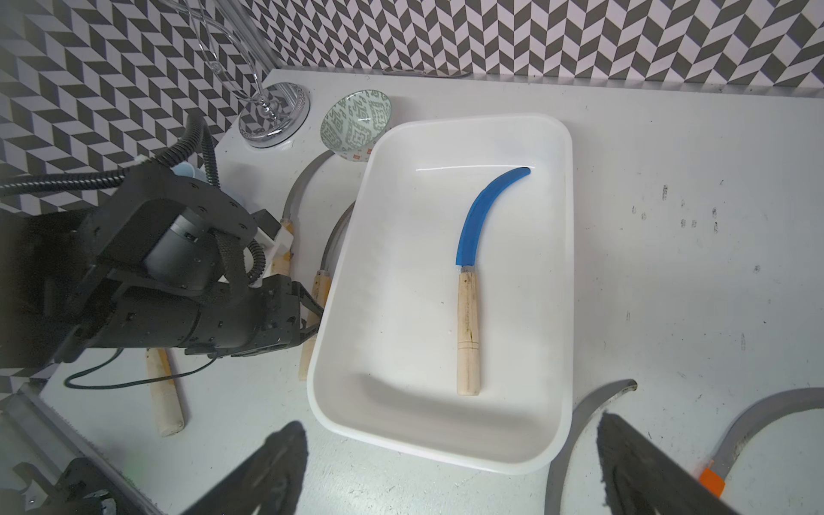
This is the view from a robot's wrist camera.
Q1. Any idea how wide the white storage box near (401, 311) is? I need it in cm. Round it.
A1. Something like 24 cm.

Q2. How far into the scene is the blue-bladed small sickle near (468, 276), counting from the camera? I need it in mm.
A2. It's about 341 mm away.

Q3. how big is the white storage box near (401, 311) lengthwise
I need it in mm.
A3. Estimated 355 mm.

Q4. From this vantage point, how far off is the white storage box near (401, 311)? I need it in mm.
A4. The white storage box near (401, 311) sits about 357 mm away.

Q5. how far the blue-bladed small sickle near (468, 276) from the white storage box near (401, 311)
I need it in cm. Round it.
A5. Looks like 9 cm.

